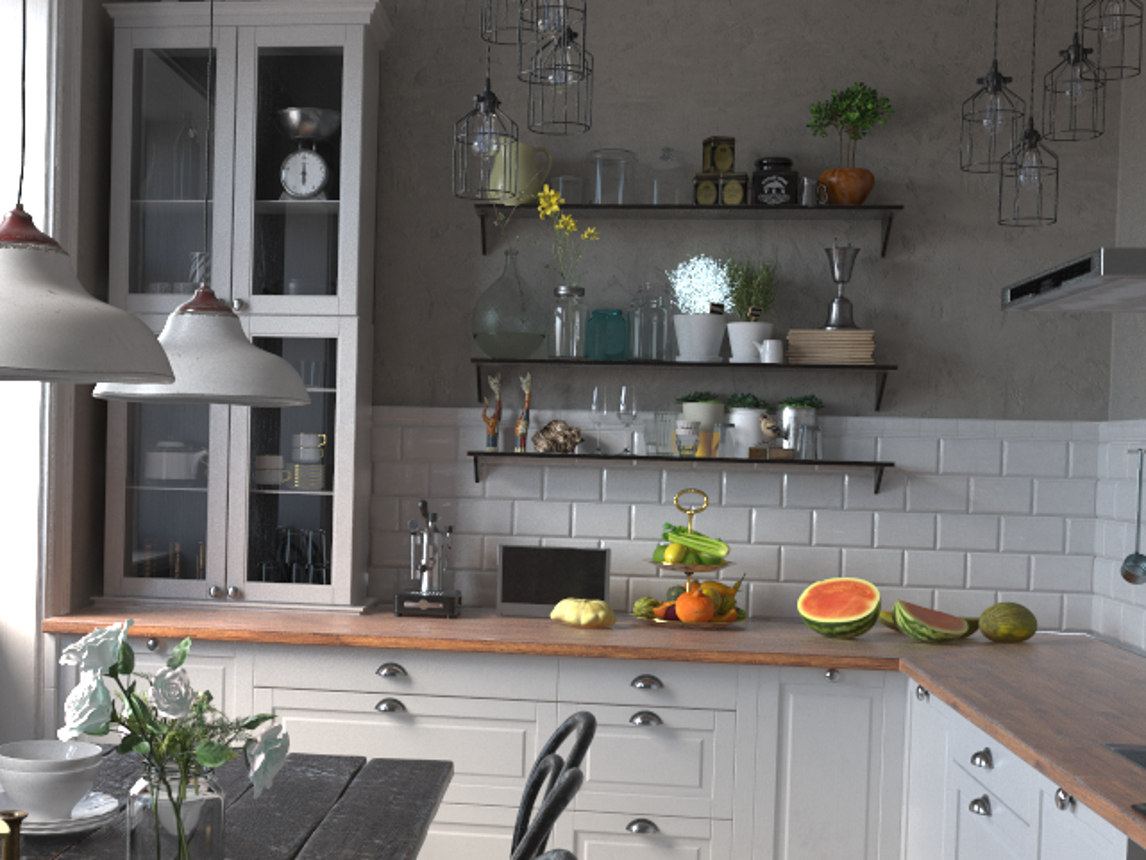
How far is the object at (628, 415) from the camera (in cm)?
501.2
